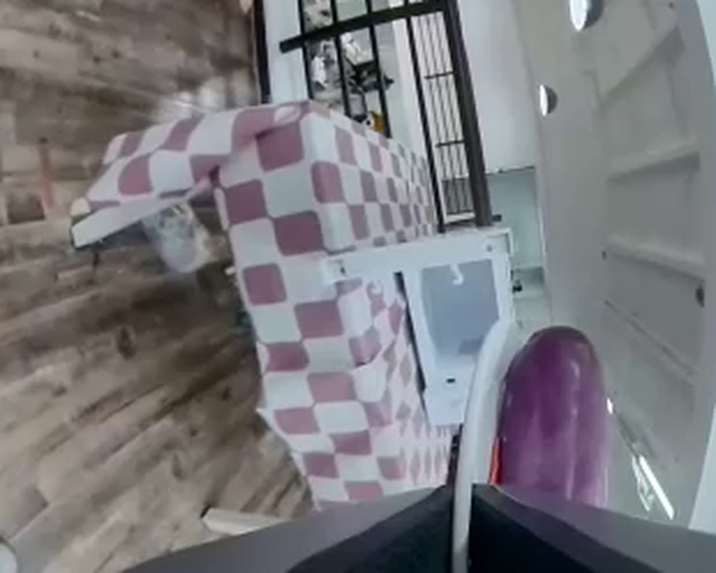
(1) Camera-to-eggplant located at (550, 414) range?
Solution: 116 mm.
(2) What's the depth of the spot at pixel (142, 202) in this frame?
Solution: 632 mm.
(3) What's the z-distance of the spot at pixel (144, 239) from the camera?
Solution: 1055 mm.
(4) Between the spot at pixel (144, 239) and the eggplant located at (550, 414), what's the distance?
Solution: 1206 mm.
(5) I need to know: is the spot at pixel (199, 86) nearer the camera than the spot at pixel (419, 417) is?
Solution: No.
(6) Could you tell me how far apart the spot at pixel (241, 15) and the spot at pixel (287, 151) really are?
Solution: 1601 mm.
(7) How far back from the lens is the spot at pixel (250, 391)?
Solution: 1384 mm.
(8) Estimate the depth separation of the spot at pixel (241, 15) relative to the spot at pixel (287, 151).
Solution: 1011 mm.
